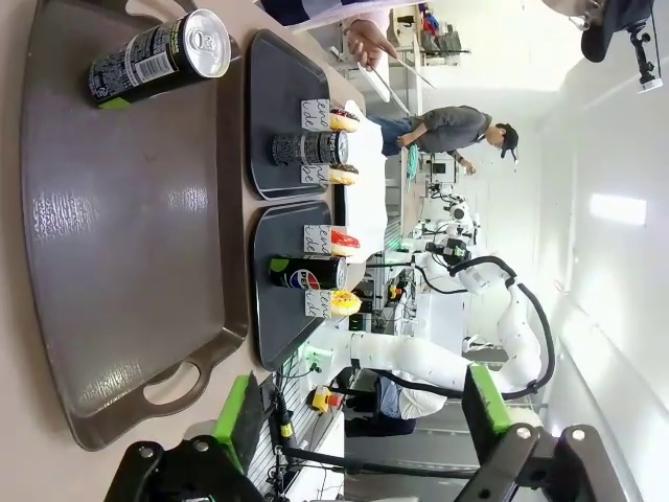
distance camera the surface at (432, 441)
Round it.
about 334 cm
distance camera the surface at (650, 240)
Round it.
about 191 cm
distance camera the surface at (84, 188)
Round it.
about 26 cm
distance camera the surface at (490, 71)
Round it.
about 348 cm
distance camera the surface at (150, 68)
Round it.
about 21 cm
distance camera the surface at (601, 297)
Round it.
about 252 cm
